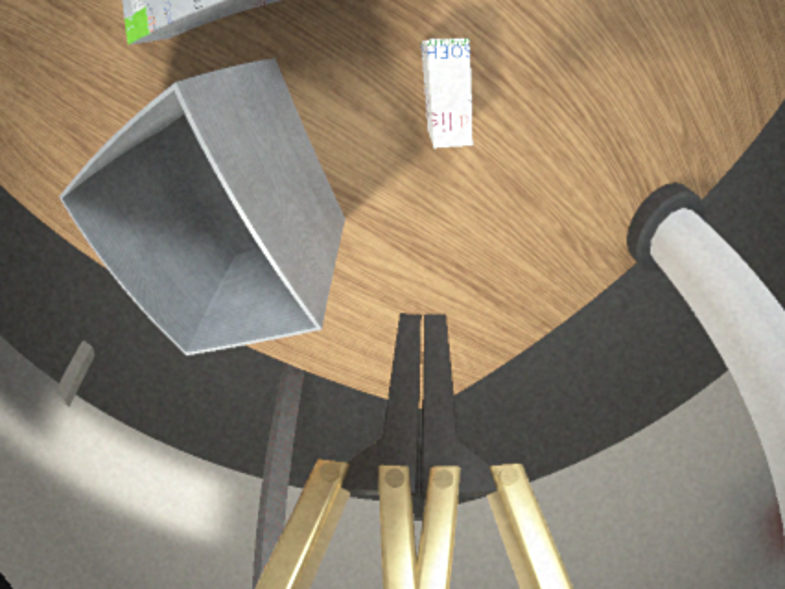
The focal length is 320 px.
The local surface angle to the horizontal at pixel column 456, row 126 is 0°.
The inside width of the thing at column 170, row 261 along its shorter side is 9.9 cm.
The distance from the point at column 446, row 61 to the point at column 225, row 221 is 19.2 cm.
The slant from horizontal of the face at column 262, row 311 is 90°.
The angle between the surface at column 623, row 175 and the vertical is 90°.
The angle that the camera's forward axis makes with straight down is 44°.
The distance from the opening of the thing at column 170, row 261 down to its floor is 9.9 cm.
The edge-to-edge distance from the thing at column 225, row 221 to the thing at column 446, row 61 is 7.3 cm.
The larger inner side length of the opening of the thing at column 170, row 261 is 11.8 cm.
